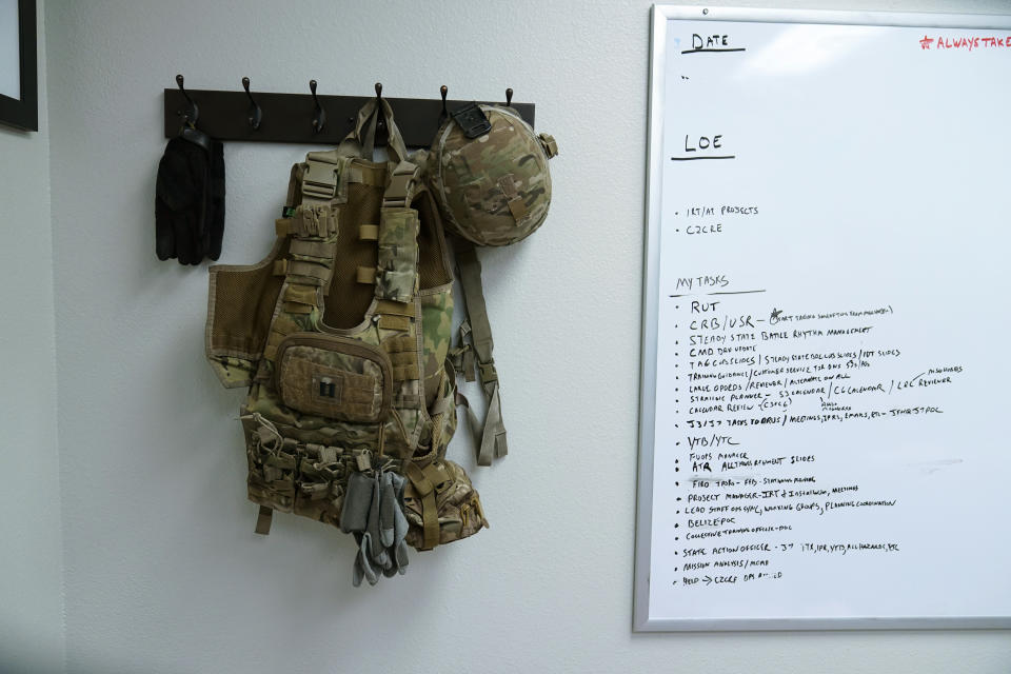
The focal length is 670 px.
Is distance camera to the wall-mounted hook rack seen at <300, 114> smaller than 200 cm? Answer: Yes
